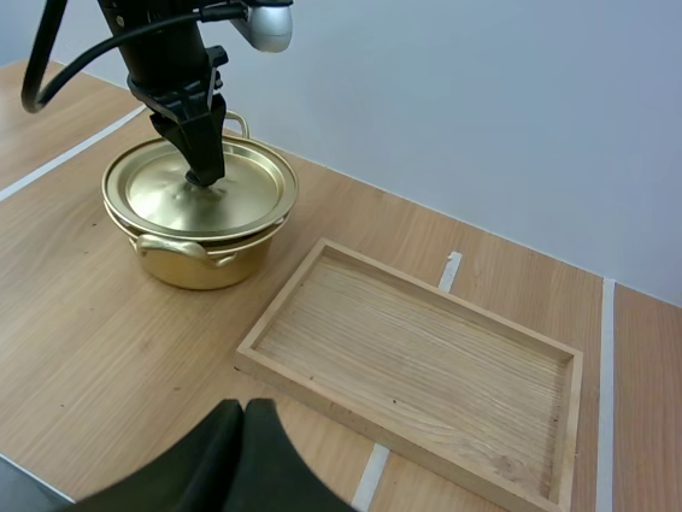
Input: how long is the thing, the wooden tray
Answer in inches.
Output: 10.3 inches
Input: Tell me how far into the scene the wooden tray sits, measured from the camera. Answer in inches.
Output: 15.2 inches
